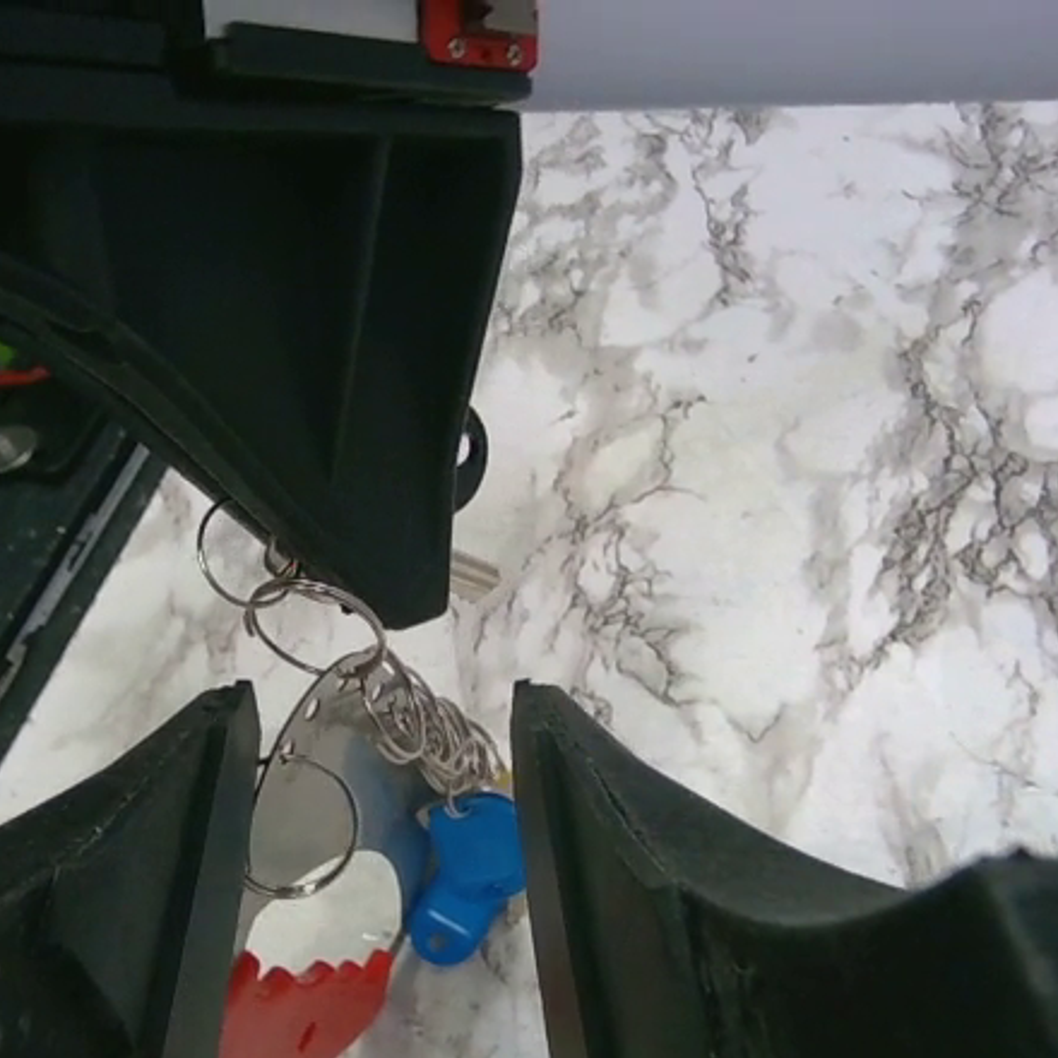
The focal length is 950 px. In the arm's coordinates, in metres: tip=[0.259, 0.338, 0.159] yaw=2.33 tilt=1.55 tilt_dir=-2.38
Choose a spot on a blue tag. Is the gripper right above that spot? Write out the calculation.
Blue tag: pixel (446, 907)
Where the gripper would land: (462, 980)
Error right in the picture: about -0.001 m
Error up in the picture: about 0.012 m
Picture right, in the arm's axes = (cos(yaw), sin(yaw)) = (cos(2.33), sin(2.33)) = (-0.688, 0.725)
Picture up, in the arm's axes = (-sin(yaw), cos(yaw)) = (-0.725, -0.688)
Move = error right * picture right + error up * picture up = -0.001 * (-0.688, 0.725) + 0.012 * (-0.725, -0.688) = (-0.008, -0.009) m
Goal = tip + move = (0.259, 0.338) + (-0.008, -0.009) = (0.251, 0.329) m
Distance to move = sqrt((-0.008)^2 + (-0.009)^2) = 0.012 m
Lined up (within 0.02 m)? 0.012 < 0.02, so yes
